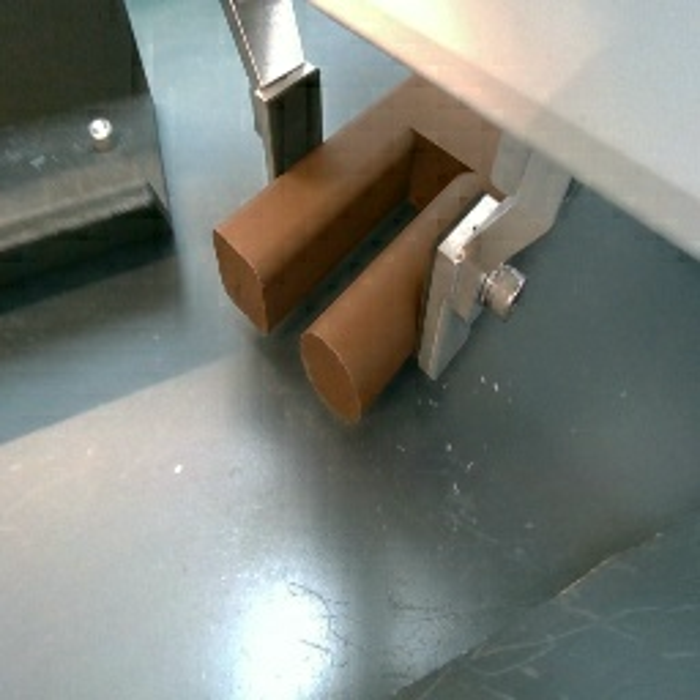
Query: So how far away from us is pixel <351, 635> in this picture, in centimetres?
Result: about 11.2 centimetres
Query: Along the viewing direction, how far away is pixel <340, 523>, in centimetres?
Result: about 12.5 centimetres
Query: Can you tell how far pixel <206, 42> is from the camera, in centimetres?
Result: about 24.5 centimetres
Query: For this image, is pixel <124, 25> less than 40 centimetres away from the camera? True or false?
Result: true
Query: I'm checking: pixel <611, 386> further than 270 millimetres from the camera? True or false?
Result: false
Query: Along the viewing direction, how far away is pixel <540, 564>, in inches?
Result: about 4.7 inches
